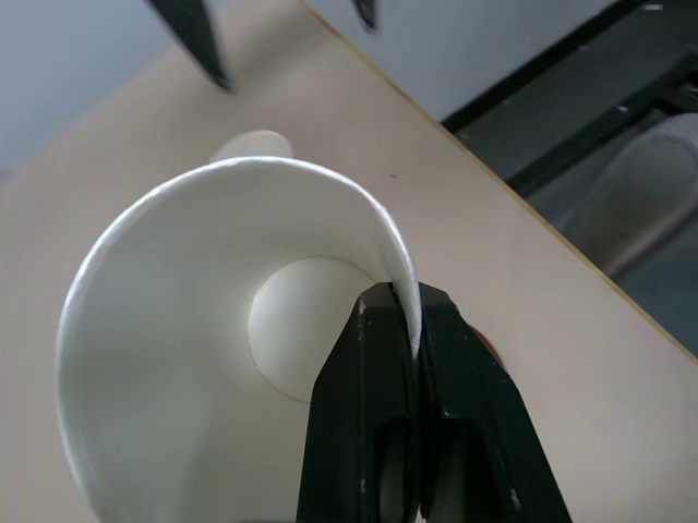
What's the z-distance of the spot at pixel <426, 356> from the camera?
That's 0.07 m.
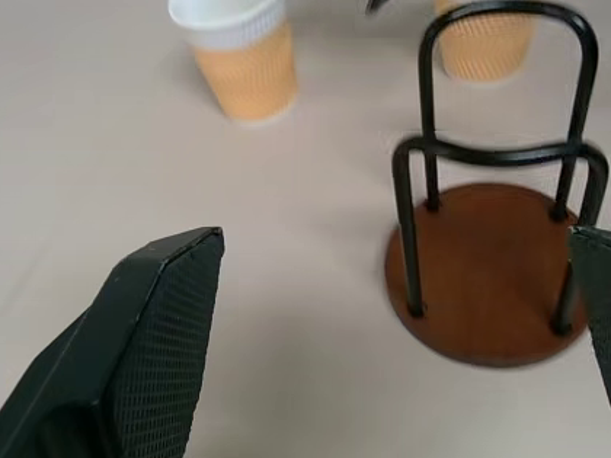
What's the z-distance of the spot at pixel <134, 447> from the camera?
That's 0.07 m.
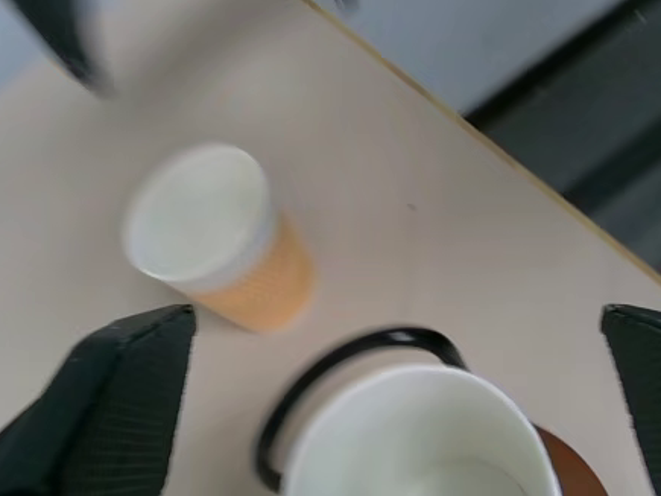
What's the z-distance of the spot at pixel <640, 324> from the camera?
That's 0.09 m.
